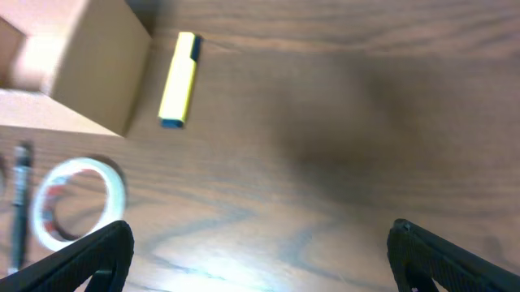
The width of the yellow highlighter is 28mm.
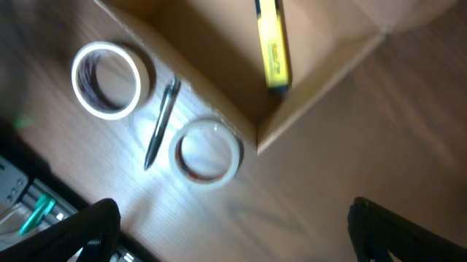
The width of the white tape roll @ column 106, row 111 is 93mm.
